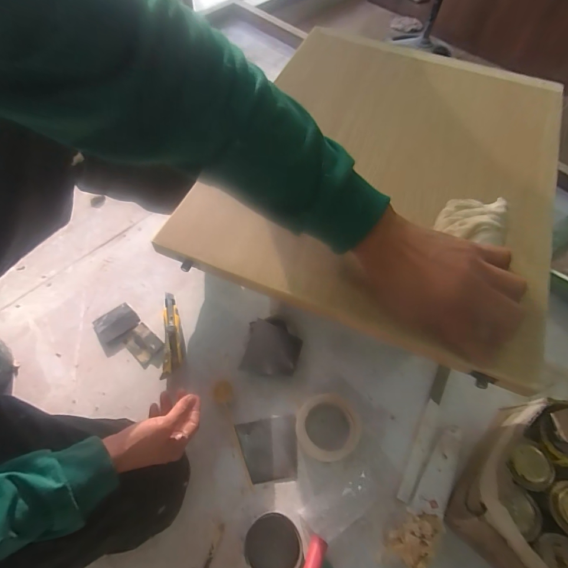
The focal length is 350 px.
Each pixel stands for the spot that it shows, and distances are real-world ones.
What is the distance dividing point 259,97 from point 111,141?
125 mm

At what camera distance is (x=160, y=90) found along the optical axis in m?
0.262

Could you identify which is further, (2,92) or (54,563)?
(54,563)

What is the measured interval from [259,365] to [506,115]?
0.541 metres

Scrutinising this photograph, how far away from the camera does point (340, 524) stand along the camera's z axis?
52.8cm

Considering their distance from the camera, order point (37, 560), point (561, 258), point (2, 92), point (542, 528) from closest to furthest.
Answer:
point (2, 92)
point (37, 560)
point (542, 528)
point (561, 258)

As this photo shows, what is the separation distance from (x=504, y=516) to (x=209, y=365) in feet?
1.680

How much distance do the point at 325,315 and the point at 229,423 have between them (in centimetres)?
37.1

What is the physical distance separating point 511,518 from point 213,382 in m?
0.498

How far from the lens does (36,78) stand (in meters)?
0.234

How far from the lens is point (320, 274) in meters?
0.371

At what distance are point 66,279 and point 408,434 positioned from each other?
0.760 meters

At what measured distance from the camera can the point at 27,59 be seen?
22.2 centimetres

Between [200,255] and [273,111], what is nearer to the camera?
[273,111]

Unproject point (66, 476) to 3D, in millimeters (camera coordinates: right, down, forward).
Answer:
(-230, 204, 360)

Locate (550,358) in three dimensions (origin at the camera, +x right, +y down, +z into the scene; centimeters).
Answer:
(53.2, 15.1, 71.8)

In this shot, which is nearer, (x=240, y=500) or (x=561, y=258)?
(x=240, y=500)

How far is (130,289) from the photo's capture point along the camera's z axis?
75.2cm

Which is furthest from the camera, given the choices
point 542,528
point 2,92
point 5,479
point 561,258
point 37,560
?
point 561,258

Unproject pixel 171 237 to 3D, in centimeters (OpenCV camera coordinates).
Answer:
(-12.2, -5.0, 38.1)

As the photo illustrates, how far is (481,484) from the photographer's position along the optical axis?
0.534m

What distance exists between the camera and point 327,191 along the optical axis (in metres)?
0.293

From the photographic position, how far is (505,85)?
0.532 m
